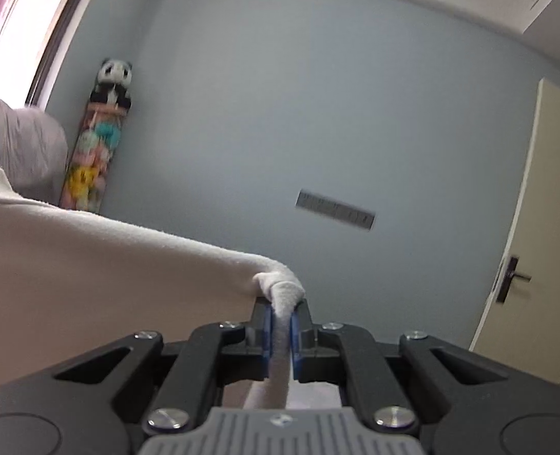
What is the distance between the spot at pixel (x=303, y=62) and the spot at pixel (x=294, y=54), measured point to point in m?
0.08

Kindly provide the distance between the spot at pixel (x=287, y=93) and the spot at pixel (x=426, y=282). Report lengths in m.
1.31

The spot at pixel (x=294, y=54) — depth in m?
2.08

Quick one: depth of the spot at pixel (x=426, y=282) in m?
1.95

